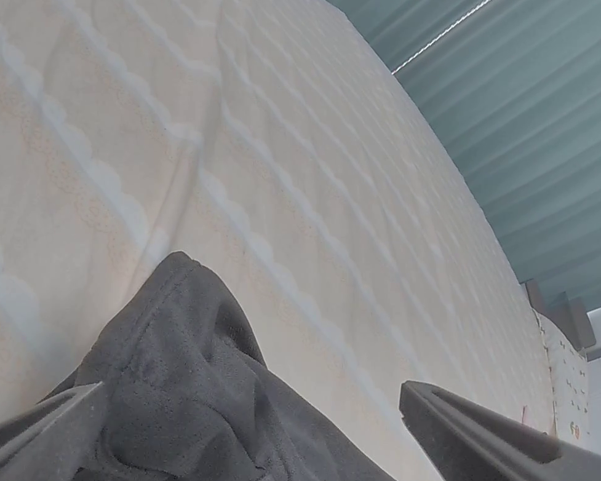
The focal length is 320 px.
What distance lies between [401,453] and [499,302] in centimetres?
68.1

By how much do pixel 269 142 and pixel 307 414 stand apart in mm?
230

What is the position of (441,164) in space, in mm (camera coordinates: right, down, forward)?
(419, -219, 906)

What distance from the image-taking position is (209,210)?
0.208 m

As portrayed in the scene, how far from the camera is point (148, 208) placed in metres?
0.172

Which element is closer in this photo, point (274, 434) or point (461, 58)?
point (274, 434)

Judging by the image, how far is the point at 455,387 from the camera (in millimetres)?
387

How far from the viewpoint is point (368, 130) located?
530mm

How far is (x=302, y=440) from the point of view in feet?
0.572

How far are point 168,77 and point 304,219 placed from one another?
0.170 m

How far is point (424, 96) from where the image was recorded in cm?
134.4

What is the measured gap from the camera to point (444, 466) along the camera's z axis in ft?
0.232

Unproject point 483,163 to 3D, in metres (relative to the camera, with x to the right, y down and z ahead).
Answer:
(0.870, -0.354, 1.403)

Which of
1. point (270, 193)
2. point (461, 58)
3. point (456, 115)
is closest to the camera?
point (270, 193)

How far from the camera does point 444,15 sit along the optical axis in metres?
1.135

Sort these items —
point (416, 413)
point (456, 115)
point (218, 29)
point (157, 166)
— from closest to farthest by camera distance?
point (416, 413) < point (157, 166) < point (218, 29) < point (456, 115)

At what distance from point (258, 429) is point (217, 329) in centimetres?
5.7

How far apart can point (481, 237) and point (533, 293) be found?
104.5 centimetres

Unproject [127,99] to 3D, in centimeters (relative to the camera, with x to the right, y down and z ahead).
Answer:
(-12.0, -10.1, 19.3)

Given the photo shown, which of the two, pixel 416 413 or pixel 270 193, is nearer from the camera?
pixel 416 413

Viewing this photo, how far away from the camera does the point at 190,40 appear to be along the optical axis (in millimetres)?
279

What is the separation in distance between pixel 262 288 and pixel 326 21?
0.840m
